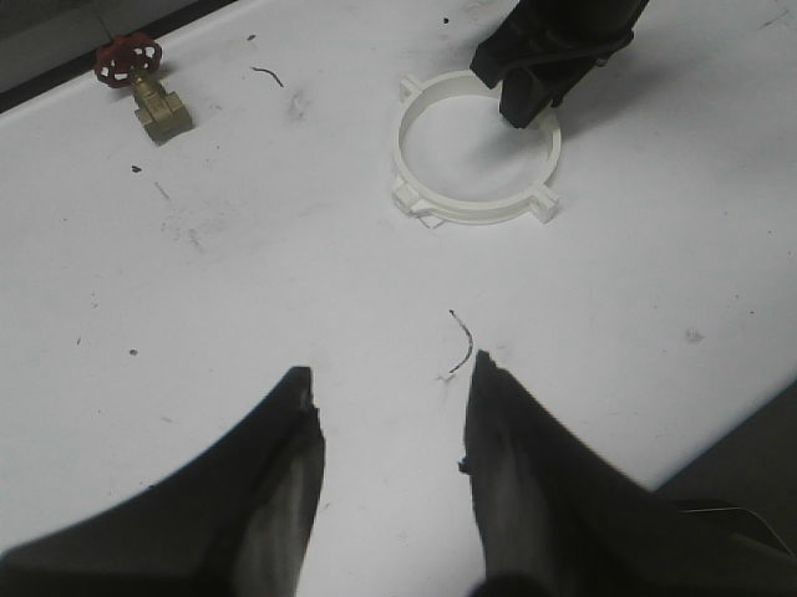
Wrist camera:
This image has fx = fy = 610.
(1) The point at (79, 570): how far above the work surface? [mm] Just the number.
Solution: 302
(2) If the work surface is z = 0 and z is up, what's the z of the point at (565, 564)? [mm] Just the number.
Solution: 283
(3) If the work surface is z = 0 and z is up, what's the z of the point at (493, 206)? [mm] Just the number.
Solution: 18
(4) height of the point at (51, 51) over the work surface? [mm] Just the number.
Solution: 21
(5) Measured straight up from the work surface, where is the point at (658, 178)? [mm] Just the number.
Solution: 0
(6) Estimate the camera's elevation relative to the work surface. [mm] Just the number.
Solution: 366
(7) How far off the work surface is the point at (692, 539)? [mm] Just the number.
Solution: 291
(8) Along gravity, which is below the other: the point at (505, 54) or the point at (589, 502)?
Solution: point at (505, 54)
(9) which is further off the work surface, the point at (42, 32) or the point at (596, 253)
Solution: point at (42, 32)
